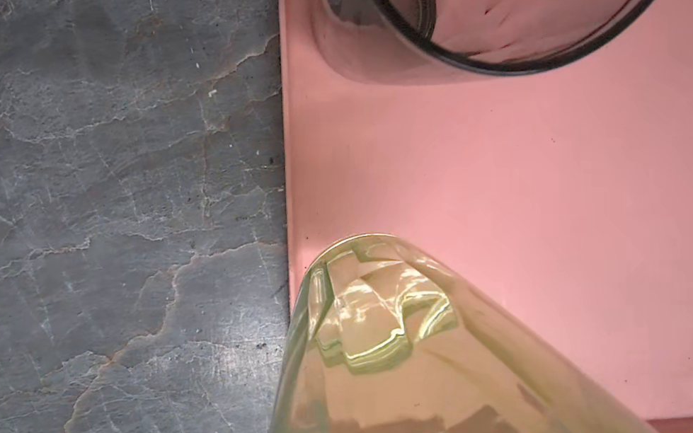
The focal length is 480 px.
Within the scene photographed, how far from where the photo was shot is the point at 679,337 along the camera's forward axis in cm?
31.8

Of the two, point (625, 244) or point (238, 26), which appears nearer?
point (238, 26)

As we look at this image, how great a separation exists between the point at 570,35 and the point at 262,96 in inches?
5.97

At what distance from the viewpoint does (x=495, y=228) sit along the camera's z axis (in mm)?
284

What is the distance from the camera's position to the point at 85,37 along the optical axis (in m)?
0.23

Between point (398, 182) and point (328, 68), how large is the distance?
67 millimetres

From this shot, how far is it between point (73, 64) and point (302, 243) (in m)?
0.15

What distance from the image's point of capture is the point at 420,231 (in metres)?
0.28

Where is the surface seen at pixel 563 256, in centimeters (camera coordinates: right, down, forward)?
(11.9, 2.3, 29.5)

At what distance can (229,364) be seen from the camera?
267 mm

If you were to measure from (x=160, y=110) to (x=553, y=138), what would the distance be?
0.21 meters

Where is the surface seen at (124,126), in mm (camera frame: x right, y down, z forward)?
(-116, -44, 237)

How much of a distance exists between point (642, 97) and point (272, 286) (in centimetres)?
21.9

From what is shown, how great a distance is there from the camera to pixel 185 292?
255mm

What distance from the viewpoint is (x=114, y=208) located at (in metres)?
0.24

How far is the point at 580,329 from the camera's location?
11.98 inches

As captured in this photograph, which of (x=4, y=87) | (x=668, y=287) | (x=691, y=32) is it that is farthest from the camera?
(x=668, y=287)

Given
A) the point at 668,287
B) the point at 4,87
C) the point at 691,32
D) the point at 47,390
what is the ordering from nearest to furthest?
the point at 4,87
the point at 47,390
the point at 691,32
the point at 668,287

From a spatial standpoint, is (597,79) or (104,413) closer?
(104,413)

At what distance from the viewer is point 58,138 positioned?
9.07 inches

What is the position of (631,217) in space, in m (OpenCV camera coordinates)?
(0.155, 0.002, 0.300)

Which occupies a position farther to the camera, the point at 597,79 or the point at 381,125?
the point at 597,79

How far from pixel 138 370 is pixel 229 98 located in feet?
0.50
